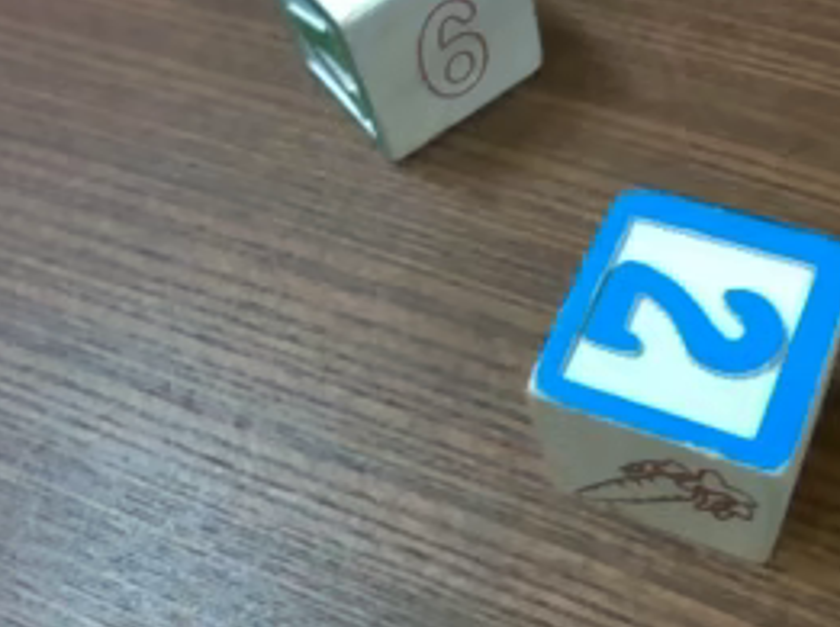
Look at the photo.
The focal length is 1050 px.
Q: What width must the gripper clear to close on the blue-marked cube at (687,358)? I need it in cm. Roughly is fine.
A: 3
